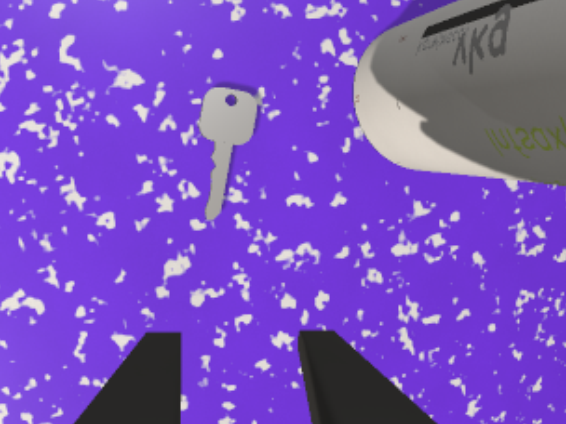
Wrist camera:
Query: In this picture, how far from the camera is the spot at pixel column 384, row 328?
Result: 23.0 centimeters.
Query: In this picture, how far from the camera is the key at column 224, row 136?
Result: 20.5 centimeters.
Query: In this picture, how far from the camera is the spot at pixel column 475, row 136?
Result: 14.7 centimeters.
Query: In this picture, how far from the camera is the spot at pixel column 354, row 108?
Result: 21.4 centimeters.
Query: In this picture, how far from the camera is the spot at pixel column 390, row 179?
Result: 22.5 centimeters.
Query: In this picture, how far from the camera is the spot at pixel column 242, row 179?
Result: 21.1 centimeters.
